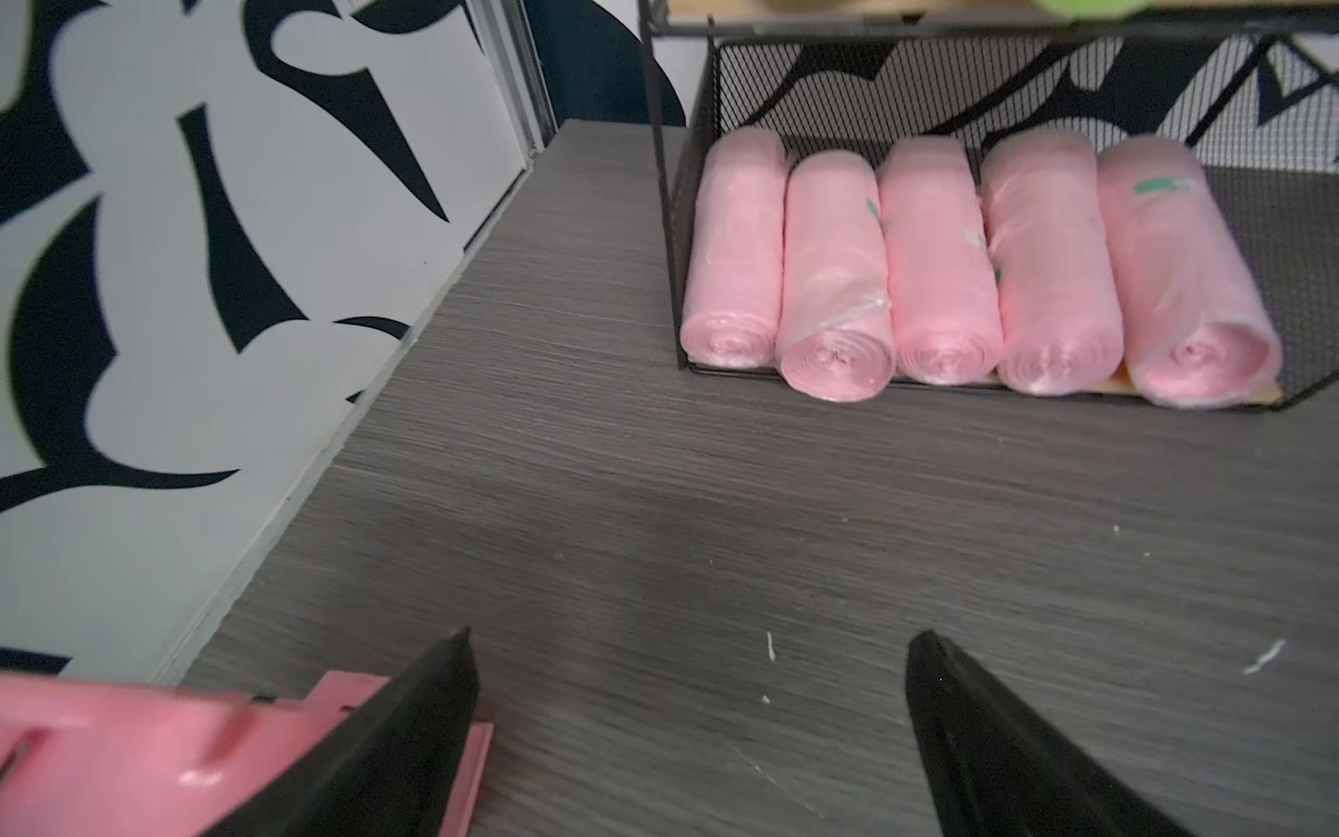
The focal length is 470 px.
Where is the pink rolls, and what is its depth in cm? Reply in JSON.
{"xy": [943, 268], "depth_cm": 22.4}
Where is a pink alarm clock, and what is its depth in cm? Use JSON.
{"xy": [144, 753], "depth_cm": 8.3}
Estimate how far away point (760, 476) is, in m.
0.23
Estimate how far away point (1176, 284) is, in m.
0.20
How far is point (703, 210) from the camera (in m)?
0.25
